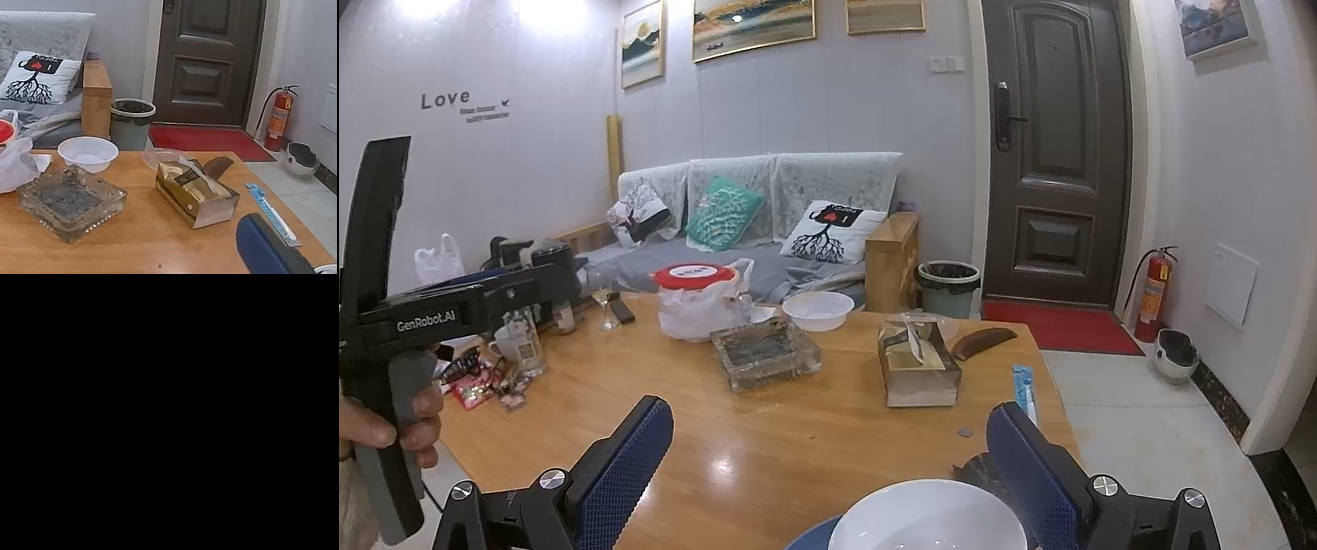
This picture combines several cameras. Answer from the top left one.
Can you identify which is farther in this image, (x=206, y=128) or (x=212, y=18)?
(x=206, y=128)

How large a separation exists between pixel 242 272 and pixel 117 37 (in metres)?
1.646

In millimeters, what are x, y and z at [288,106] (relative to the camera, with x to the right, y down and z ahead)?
(900, -216, 2051)

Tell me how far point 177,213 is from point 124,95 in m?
1.470

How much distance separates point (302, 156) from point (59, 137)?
155.2 cm

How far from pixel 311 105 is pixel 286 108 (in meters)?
0.198

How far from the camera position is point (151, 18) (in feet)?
5.858

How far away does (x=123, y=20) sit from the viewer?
1.744m

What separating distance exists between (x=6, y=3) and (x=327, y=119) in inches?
86.82

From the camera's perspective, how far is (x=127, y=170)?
2.261 feet

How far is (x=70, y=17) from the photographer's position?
1.530 metres

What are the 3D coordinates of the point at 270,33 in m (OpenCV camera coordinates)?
(0.836, -0.799, 2.143)

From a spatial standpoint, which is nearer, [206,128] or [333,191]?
[333,191]

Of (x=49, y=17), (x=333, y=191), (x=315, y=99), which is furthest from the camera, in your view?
(x=315, y=99)

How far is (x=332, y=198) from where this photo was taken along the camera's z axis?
5.369 ft

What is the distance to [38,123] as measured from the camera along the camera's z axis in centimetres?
113.2

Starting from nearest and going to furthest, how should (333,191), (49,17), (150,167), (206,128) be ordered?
(150,167) < (49,17) < (333,191) < (206,128)

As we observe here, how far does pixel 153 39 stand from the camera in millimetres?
1847

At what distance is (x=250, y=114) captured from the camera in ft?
8.054

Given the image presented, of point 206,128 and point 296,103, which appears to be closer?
point 296,103

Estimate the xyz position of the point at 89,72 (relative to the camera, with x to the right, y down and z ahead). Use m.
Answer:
(-0.379, -0.313, 1.366)

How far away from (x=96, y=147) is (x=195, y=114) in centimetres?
171.8

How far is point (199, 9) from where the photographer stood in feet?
6.757
